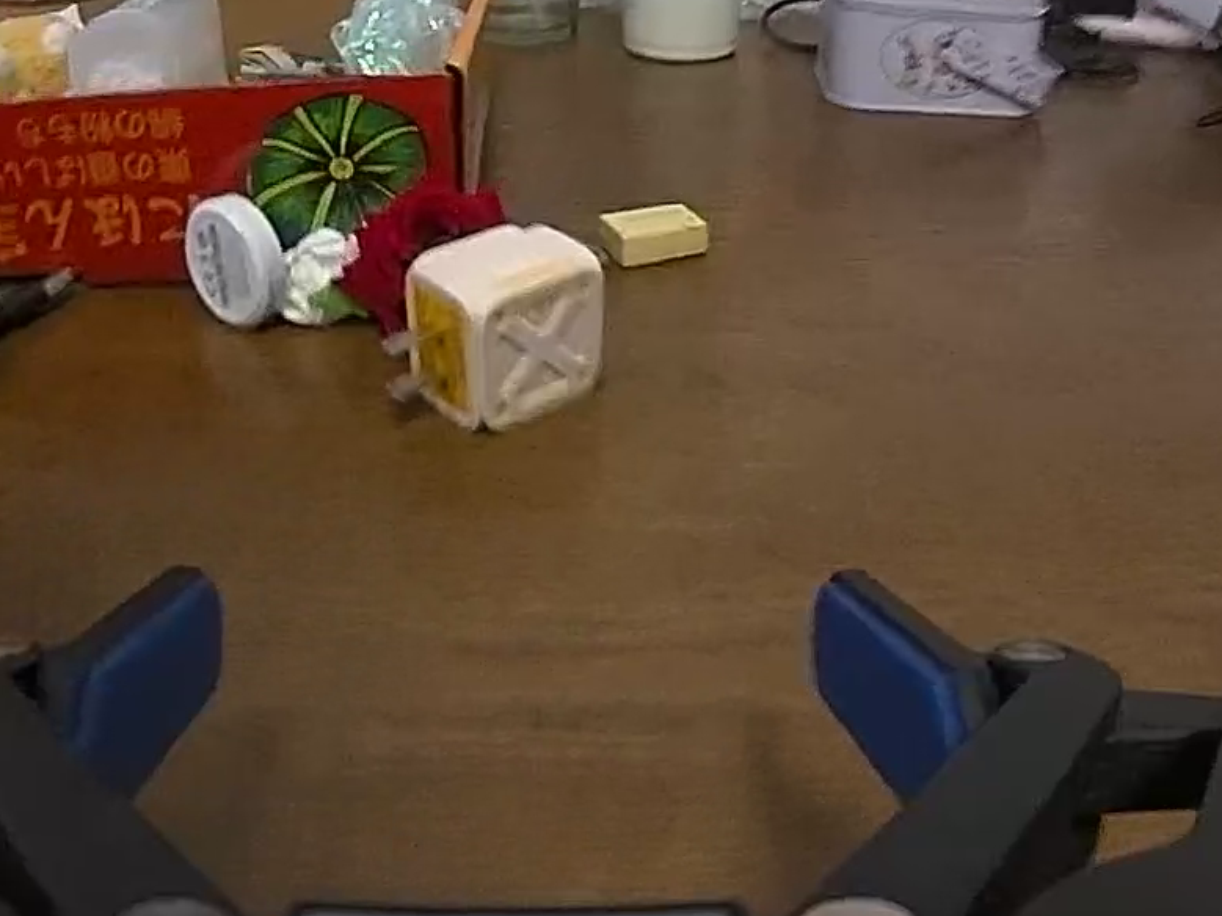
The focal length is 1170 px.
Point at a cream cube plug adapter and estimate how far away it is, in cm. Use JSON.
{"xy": [509, 333], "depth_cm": 28.4}
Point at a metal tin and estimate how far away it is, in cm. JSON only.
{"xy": [934, 35], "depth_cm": 50.1}
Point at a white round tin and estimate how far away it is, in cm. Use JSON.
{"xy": [237, 261], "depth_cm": 33.5}
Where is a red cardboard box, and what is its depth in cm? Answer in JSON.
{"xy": [46, 184], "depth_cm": 35.6}
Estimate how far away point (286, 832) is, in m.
0.185
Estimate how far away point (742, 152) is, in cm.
47.0
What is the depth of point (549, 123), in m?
0.510
